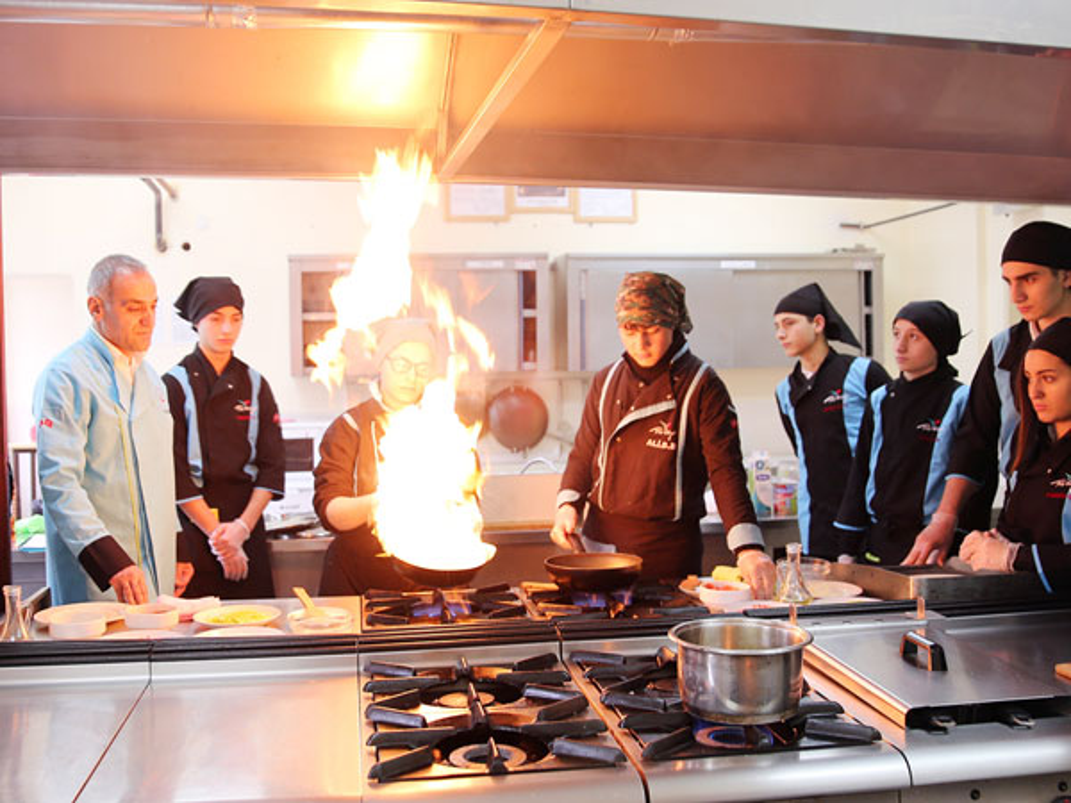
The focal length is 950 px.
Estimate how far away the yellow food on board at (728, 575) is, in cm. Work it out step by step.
Endpoints: (710, 575), (742, 578)
Real size ~ 8.6 cm
Size in pixels = sqrt((742 - 710)**2 + (578 - 575)**2) = 32 px
Depth = focal length * real size / size in pixels = 950 * 8.6 / 32 = 255.3 cm
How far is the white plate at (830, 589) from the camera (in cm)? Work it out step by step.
Endpoints: (807, 589), (861, 589)
Real size ~ 13.7 cm
Size in pixels = 861 - 807 = 54 px
Depth = focal length * real size / size in pixels = 950 * 13.7 / 54 = 241.0 cm
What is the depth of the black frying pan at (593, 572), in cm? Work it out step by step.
Endpoints: (544, 567), (641, 569)
Real size ~ 22.4 cm
Size in pixels = sqrt((641 - 544)**2 + (569 - 567)**2) = 97 px
Depth = focal length * real size / size in pixels = 950 * 22.4 / 97 = 219.4 cm
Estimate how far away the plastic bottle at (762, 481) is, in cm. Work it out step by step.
Endpoints: (761, 453), (761, 518)
Real size ~ 32.2 cm
Size in pixels = 518 - 453 = 65 px
Depth = focal length * real size / size in pixels = 950 * 32.2 / 65 = 470.6 cm
